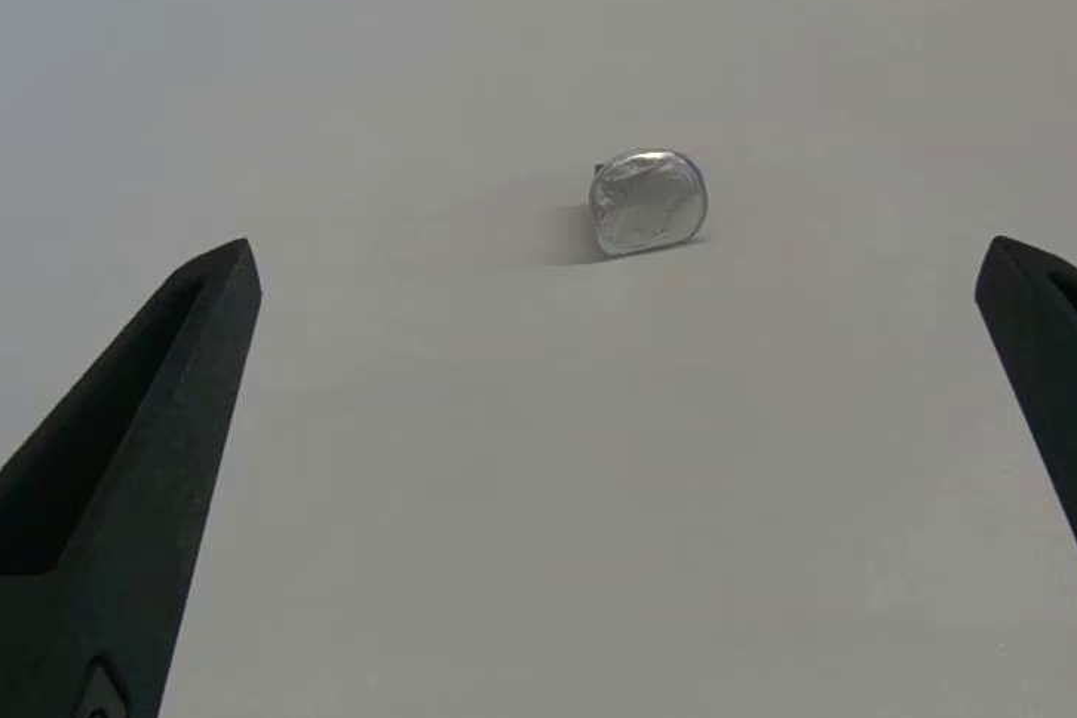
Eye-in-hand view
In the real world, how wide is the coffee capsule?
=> 1.4 inches
